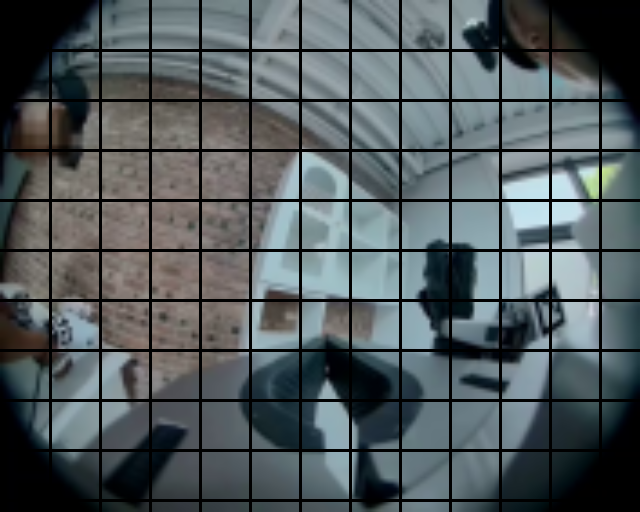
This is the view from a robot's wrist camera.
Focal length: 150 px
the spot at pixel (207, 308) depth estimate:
61.2 cm.
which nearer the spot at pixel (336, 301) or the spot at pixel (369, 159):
The spot at pixel (336, 301).
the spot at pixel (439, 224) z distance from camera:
109.6 cm.
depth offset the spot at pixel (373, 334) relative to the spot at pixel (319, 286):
48.2 cm.
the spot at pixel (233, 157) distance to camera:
71.9 cm.
